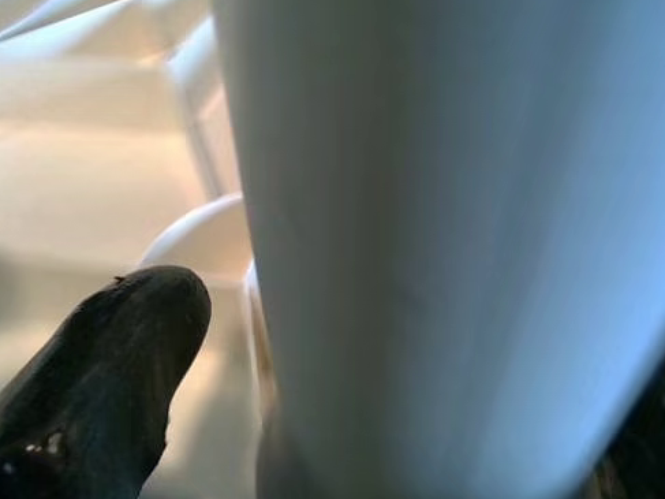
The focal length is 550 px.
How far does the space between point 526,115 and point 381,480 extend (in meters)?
0.043

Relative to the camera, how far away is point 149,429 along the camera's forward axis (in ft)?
0.242

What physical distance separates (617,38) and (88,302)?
72mm

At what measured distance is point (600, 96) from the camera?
4.6cm

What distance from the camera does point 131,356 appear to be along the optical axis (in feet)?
0.235

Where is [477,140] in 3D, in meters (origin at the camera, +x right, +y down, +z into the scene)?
(0.013, -0.010, 0.048)

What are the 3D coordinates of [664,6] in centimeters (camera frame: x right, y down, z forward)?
(2.7, -1.9, 4.4)

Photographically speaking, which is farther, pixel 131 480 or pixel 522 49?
pixel 131 480

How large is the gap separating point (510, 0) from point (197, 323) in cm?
6.5

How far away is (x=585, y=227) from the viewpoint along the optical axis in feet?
0.163

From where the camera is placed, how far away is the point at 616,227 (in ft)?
0.168

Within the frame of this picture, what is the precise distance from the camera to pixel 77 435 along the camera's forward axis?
61 millimetres

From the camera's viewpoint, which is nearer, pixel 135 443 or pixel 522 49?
pixel 522 49

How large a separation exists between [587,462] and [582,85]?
4.5 centimetres

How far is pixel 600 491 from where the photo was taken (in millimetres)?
72

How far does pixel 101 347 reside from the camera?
69 millimetres

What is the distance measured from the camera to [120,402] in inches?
2.65

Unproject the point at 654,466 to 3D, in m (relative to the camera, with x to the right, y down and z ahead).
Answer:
(0.038, 0.026, 0.068)

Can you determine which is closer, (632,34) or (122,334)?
(632,34)
